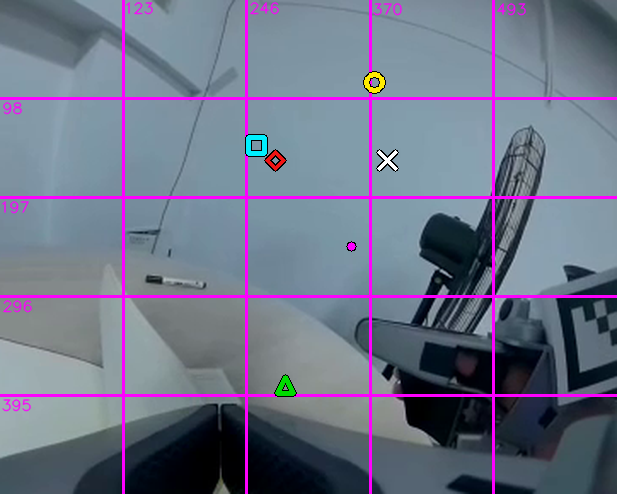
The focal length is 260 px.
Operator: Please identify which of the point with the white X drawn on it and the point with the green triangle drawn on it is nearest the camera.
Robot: point with the green triangle drawn on it
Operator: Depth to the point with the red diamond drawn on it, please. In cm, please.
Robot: 136
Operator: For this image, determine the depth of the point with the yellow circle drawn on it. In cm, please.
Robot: 130
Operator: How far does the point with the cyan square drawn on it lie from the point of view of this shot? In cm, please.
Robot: 135
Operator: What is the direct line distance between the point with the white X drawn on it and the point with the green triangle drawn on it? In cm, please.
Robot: 125
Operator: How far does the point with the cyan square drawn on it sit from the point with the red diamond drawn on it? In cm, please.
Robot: 14
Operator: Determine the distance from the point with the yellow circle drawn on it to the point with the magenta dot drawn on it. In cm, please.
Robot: 86
